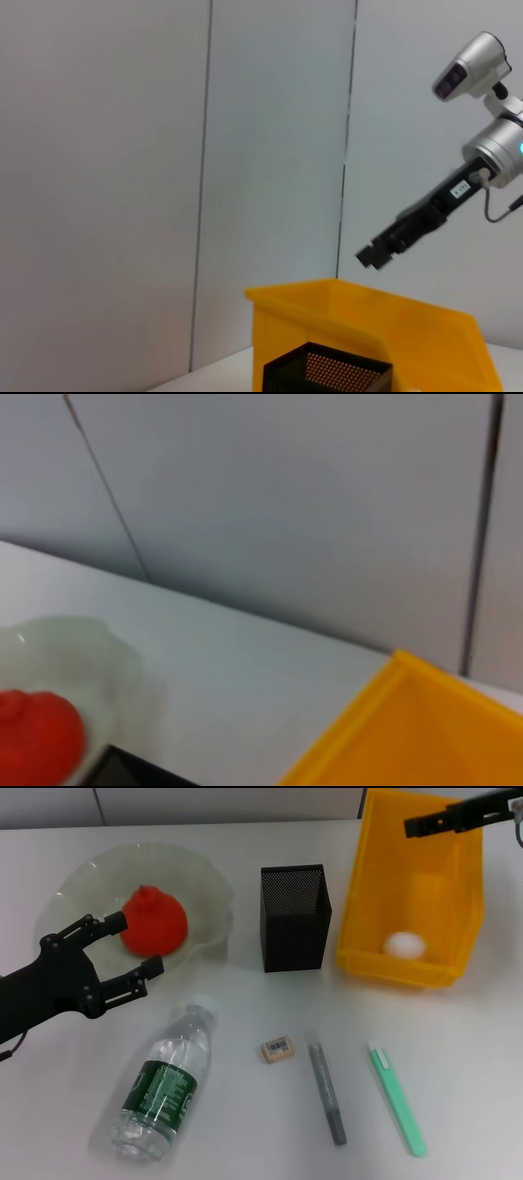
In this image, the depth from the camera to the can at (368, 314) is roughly 22.7 inches.
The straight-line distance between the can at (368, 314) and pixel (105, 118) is 14.1 inches.
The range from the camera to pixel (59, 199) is 18.1 inches.
